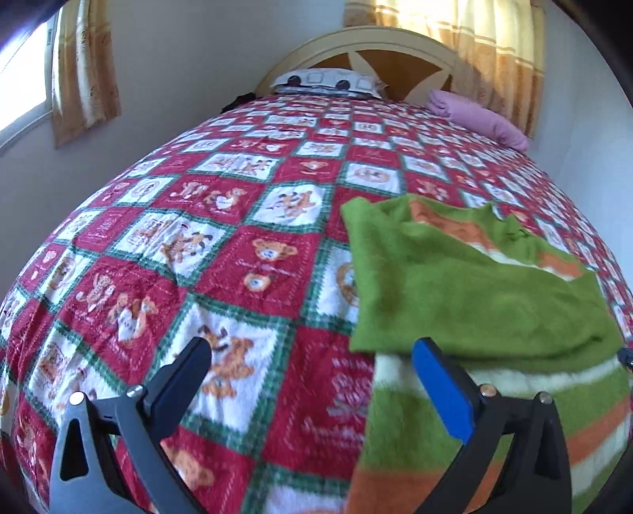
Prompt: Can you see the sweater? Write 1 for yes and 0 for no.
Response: 1

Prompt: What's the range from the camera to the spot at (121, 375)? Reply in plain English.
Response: It's about 12.3 cm away.

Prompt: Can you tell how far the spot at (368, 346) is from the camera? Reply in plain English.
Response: That's 13.8 cm.

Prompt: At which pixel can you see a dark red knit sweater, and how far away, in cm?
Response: I can't find the dark red knit sweater in this picture.

